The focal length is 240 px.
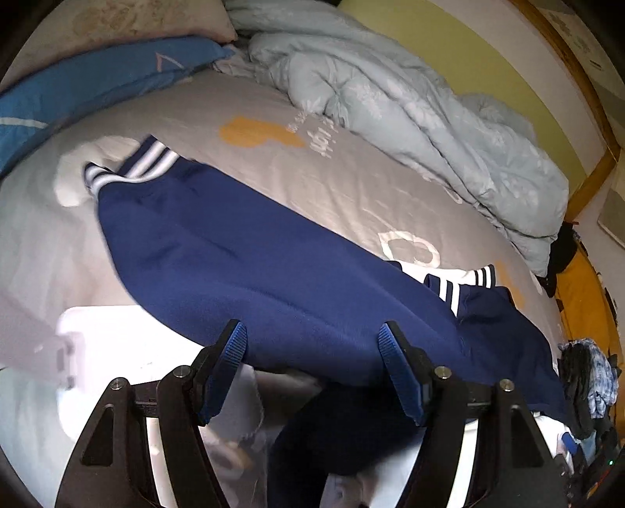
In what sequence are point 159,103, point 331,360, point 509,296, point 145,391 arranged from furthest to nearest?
point 509,296 > point 159,103 > point 331,360 > point 145,391

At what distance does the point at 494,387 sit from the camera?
0.199 ft

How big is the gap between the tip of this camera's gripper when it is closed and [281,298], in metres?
0.022

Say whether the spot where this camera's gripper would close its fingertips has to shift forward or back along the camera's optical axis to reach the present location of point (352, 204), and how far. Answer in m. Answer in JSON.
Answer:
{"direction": "forward", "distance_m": 0.169}

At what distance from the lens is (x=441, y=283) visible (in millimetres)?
247

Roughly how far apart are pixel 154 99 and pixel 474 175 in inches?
27.70

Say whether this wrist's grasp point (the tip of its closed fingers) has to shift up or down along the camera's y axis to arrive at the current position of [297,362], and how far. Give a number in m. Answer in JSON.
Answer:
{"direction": "down", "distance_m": 0.021}

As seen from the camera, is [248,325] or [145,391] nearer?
[145,391]

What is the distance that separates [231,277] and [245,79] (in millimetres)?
558

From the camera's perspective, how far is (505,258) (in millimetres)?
466

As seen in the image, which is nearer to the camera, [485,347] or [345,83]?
[485,347]

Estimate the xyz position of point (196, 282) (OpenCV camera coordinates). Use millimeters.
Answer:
(-65, 13, 126)

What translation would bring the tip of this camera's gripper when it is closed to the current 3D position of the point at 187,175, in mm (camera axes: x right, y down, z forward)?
(-112, -112, 58)

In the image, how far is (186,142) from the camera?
241mm

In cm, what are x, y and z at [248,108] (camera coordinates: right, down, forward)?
(-11.1, -27.0, 35.5)

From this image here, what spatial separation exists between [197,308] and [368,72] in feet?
1.701

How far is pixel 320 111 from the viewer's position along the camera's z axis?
42.4 cm

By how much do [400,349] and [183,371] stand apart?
0.278 ft

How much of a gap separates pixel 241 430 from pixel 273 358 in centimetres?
4.5

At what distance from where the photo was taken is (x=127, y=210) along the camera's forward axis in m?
0.135

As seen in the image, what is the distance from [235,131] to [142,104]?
0.200 m

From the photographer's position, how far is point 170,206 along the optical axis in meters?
0.159

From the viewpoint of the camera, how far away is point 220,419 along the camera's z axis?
98mm

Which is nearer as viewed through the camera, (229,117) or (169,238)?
(169,238)

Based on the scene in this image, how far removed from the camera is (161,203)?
0.517 ft

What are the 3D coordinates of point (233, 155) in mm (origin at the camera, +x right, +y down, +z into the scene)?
(-93, -126, 258)

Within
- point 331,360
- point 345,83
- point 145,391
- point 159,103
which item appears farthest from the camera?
point 345,83
